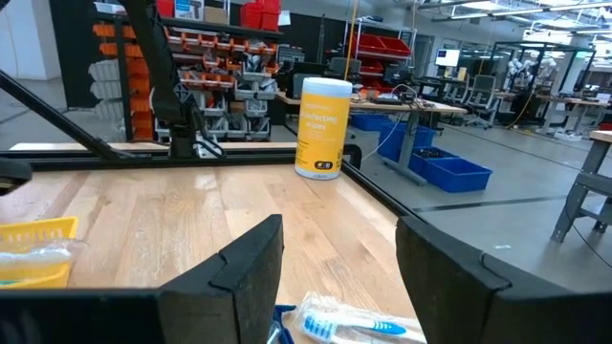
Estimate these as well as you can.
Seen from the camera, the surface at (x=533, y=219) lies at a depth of 256.6 cm.
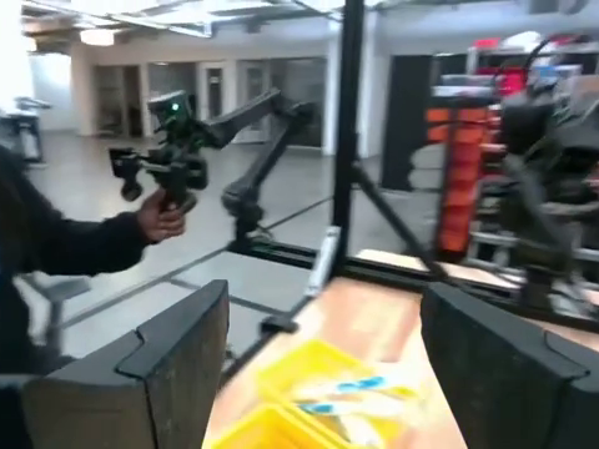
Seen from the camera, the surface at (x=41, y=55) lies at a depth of 478.8 cm.
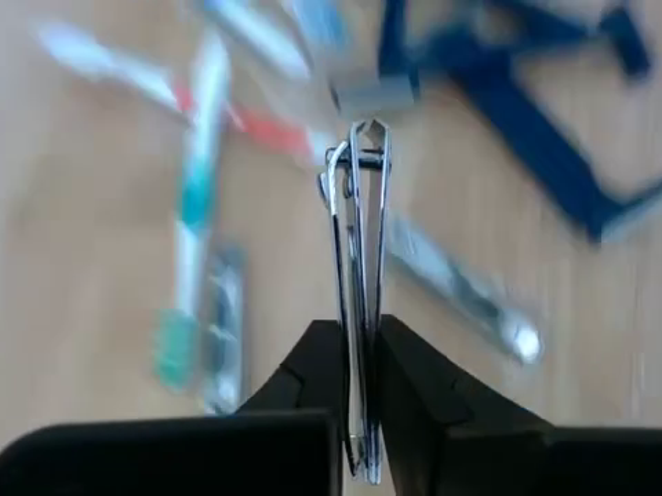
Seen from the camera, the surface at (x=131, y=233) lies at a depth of 19.8 cm.
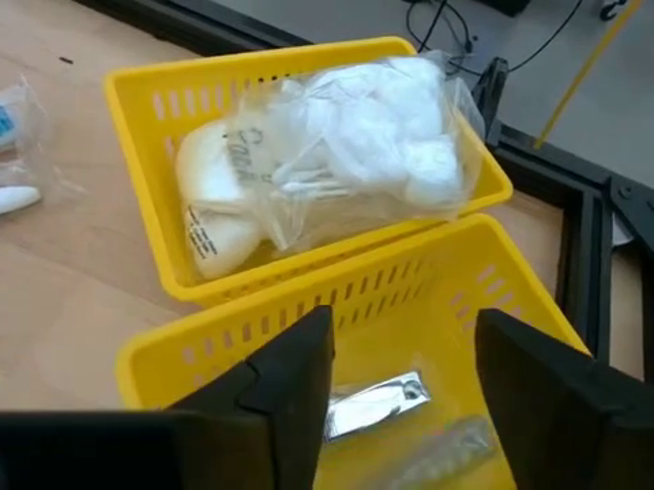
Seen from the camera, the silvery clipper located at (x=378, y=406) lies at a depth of 17.9 cm.
